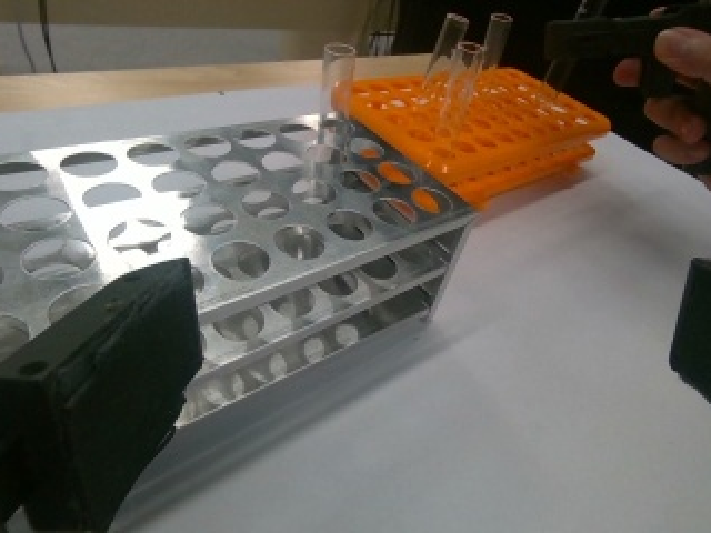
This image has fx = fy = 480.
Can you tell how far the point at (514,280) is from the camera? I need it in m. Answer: 0.303 metres.
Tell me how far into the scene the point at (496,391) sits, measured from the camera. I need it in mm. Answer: 234 millimetres.
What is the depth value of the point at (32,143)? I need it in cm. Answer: 31.2 centimetres.
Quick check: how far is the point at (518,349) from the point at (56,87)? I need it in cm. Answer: 41.4 centimetres.
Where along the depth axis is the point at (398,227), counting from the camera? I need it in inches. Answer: 7.6 inches.
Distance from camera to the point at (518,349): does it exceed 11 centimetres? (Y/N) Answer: Y.
